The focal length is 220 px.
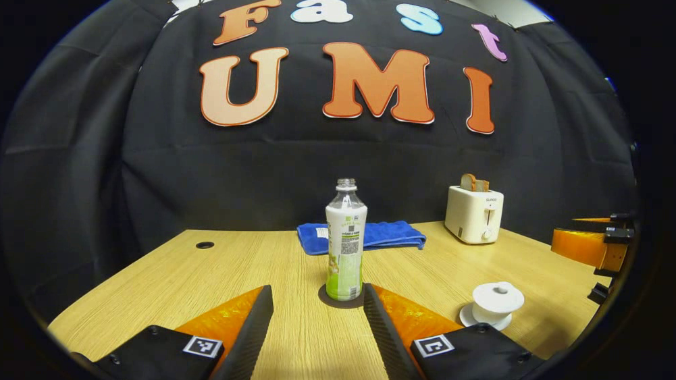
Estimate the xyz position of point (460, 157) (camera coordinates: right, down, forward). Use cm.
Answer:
(41.3, -12.4, 63.3)

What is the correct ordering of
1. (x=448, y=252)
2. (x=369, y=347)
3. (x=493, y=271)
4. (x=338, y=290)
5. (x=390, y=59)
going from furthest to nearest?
(x=390, y=59), (x=448, y=252), (x=493, y=271), (x=338, y=290), (x=369, y=347)

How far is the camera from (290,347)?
18.2 cm

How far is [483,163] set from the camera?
25.23 inches

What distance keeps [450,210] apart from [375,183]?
0.263 metres

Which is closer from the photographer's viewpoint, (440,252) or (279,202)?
(440,252)

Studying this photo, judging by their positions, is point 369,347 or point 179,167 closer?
point 369,347

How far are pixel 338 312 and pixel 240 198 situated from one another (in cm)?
48.4

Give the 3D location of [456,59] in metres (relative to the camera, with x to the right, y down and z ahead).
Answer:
(0.428, -0.518, 0.534)

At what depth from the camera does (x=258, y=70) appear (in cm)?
52.2

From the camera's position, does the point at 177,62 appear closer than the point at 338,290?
No

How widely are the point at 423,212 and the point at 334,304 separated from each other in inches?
20.39

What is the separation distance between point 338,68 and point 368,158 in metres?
0.318

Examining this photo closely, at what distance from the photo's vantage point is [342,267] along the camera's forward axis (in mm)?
279

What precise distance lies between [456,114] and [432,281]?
0.576 m

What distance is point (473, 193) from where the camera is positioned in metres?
0.483

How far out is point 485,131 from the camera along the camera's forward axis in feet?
1.993

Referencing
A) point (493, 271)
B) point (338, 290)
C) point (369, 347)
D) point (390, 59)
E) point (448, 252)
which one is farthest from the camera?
point (390, 59)

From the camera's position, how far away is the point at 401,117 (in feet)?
1.937

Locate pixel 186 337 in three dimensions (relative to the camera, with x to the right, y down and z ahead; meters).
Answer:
(-0.064, 0.073, 0.055)

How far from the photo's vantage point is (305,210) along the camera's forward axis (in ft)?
2.091

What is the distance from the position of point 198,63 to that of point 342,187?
2.327 ft

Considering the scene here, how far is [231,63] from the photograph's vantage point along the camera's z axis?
508 mm
